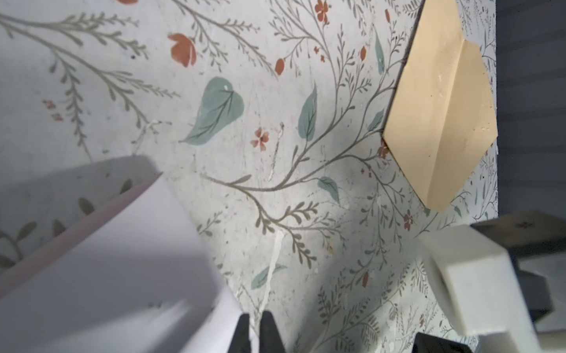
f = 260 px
[INFO] nearer to lens (the letter located at column 61, row 328 / the tan envelope located at column 437, row 103): letter
[INFO] distance from camera to the surface at column 132, row 106 (cm): 8.7
[INFO] depth reading for the floral counter located at column 122, row 62 (cm): 8.5
[INFO] the surface at column 558, row 249 range from camera (cm): 9.1
[INFO] the surface at column 283, row 143 camera depth (cm): 14.0
[INFO] real distance the tan envelope located at column 437, row 103 to the surface at column 283, row 143 (cm): 22.3
[INFO] the surface at column 268, row 135 vs the surface at column 95, row 317 nearer: surface at column 95, row 317
[INFO] range the surface at column 268, row 135 to the floral counter located at column 122, row 62 (cm): 6.9
